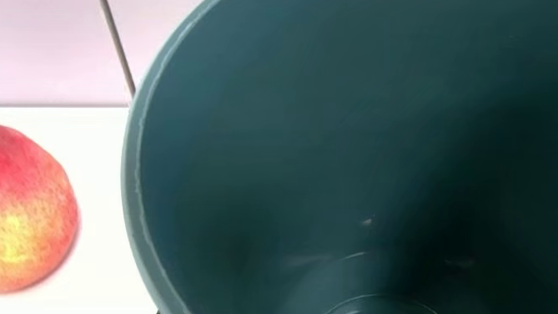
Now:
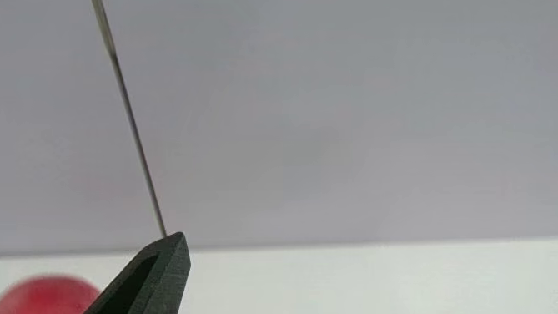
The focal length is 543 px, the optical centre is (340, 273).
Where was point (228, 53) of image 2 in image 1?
out of view
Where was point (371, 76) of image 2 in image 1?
out of view
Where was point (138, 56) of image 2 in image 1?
out of view
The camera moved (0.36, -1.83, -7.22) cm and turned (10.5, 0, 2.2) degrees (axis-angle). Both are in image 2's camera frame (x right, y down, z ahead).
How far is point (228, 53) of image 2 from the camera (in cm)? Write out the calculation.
Match in image 1: out of view, so can't triangulate
Depth by eye ~ 31.1 cm
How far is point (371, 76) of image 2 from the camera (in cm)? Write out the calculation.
Match in image 1: out of view, so can't triangulate
Depth by eye ~ 33.2 cm
